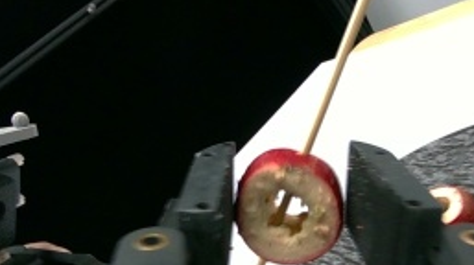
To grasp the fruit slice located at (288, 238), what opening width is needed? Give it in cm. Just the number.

2.2

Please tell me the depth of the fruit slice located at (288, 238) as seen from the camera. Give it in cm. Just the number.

8.3

